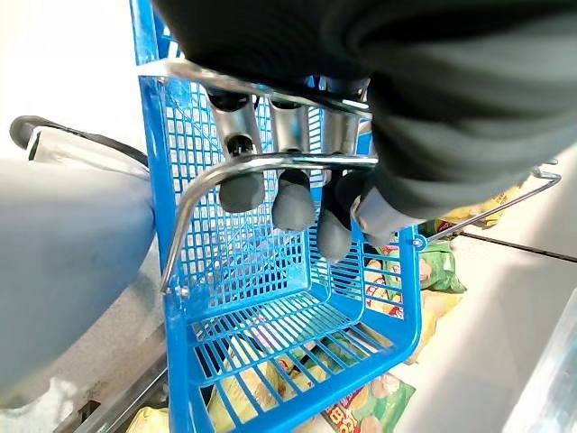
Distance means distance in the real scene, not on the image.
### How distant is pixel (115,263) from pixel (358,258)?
The 3D distance between pixel (358,258) and pixel (115,263) comes to 13 in.

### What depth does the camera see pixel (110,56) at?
The camera is separated from pixel (110,56) by 21 in.

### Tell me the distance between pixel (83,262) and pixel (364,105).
Pixel (83,262) and pixel (364,105) sit about 5 in from each other.

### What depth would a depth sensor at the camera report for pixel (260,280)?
Pixel (260,280) is at a depth of 17 in.

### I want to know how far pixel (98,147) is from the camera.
Measured from the camera, pixel (98,147) is 12 in away.

